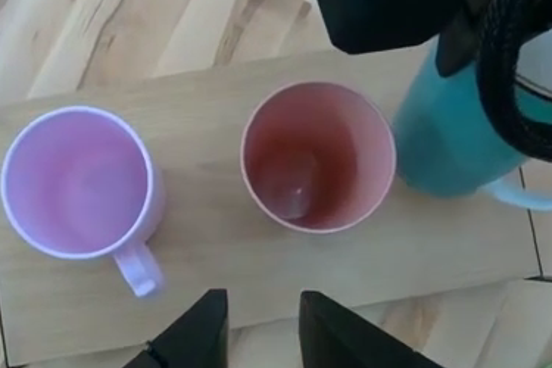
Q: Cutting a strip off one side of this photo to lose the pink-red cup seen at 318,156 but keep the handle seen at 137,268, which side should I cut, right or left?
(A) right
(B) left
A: A
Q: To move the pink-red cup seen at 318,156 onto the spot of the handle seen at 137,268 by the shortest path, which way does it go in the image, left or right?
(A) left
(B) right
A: A
